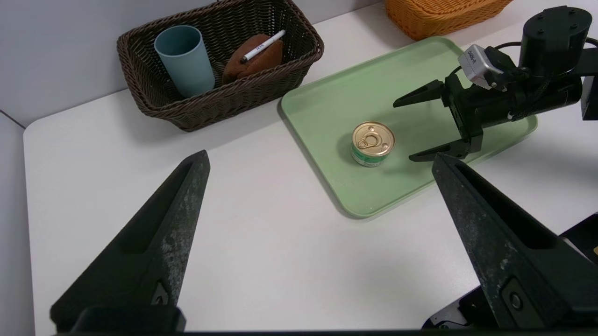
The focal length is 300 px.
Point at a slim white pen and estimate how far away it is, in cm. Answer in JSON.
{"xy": [279, 35], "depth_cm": 53.0}
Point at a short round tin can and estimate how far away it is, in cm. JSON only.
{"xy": [372, 146], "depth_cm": 45.6}
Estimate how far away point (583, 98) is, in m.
0.369
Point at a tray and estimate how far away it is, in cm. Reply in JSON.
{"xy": [349, 98], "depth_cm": 54.7}
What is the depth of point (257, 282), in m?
0.398
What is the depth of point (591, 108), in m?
0.362
